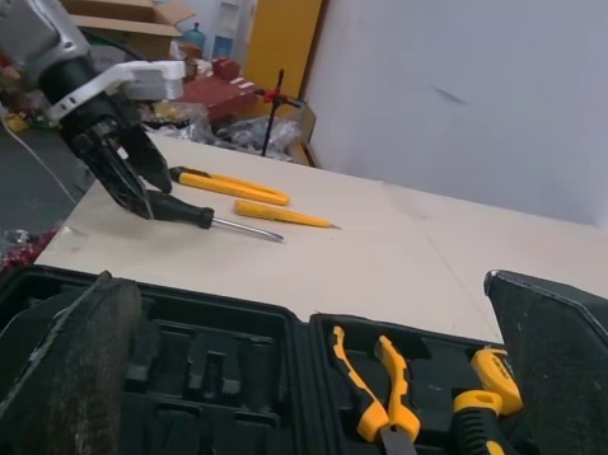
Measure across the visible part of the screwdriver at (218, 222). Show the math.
Real size: about 13.5 cm
Edge pixels: (151, 203), (282, 241)
Size in the image = sqrt((282 - 151)^2 + (241 - 203)^2) = 136 px
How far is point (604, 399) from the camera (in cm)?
6.6
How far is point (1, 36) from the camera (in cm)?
36.5
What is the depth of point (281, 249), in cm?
48.6
